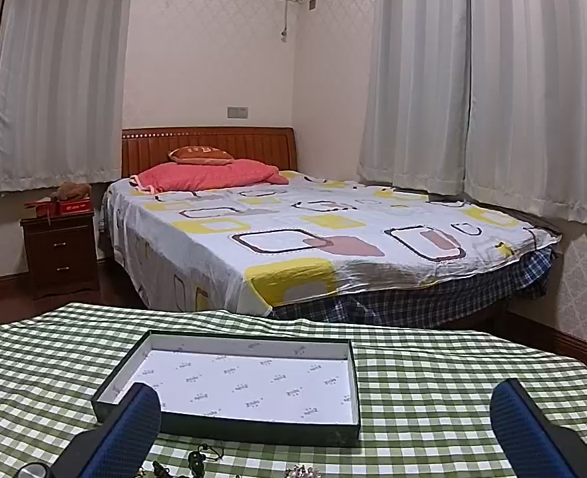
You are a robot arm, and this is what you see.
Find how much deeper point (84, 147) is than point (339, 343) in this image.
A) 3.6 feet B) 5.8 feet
B)
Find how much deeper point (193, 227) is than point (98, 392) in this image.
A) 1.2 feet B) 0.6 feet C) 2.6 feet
C)
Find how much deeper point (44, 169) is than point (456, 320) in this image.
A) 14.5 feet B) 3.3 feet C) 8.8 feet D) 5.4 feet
B)
